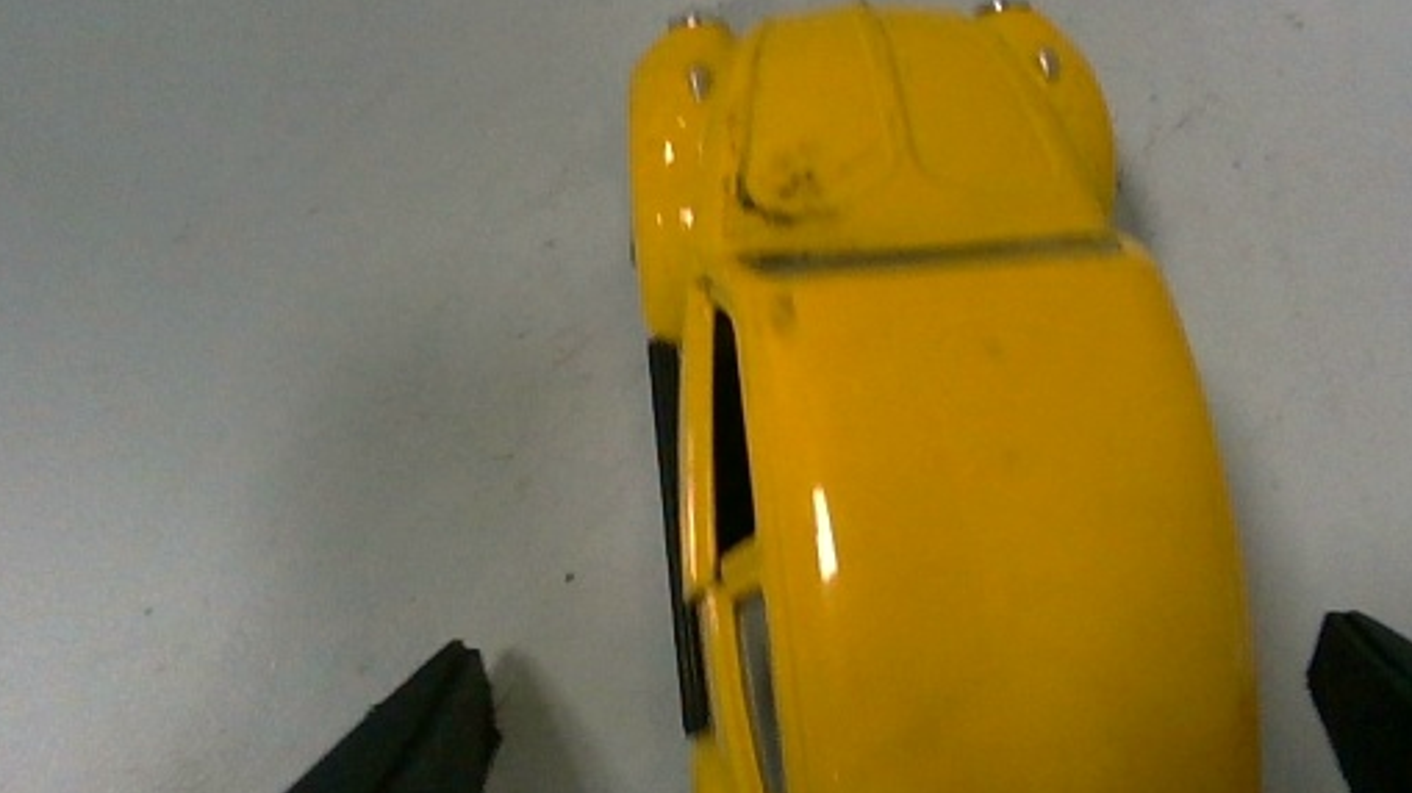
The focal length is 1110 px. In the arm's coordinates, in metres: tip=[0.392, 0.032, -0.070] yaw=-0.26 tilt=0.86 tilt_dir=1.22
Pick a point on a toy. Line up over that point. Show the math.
Toy: at (944, 561)
Going straight down, the gripper lands at: (850, 654)
Error right in the image ≈ 0.000 m
Error up in the image ≈ 0.003 m
Image right, in the arm's axes = (cos(yaw), sin(yaw)) = (cos(-0.26), sin(-0.26)) = (0.966, -0.257)
Image up, in the arm's axes = (-sin(yaw), cos(yaw)) = (0.257, 0.966)
Move = error right · image right + error up · image up = 0.000 · (0.966, -0.257) + 0.003 · (0.257, 0.966) = (0.001, 0.003) m
Target = tip + move = (0.392, 0.032) + (0.001, 0.003) = (0.393, 0.035) m
Length of the move = √(0.001² + 0.003²) = 0.003 m
Lined up before the move (within 0.02 m)? 0.003 < 0.02, so yes
